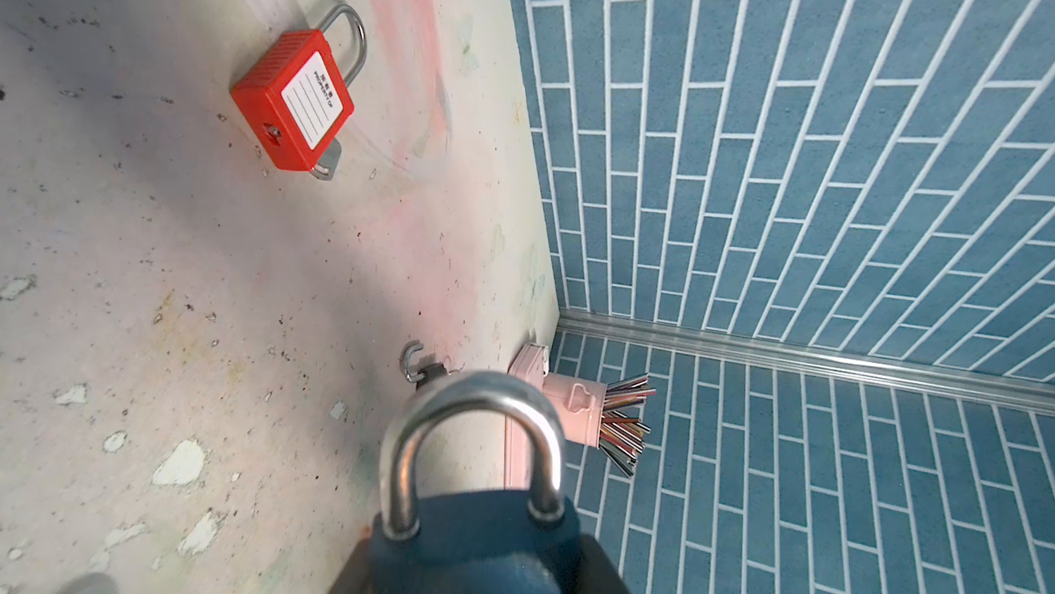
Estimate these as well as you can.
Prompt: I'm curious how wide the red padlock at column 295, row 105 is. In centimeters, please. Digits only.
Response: 5

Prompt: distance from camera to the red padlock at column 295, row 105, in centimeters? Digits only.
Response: 20

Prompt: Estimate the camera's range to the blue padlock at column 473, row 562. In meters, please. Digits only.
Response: 0.08

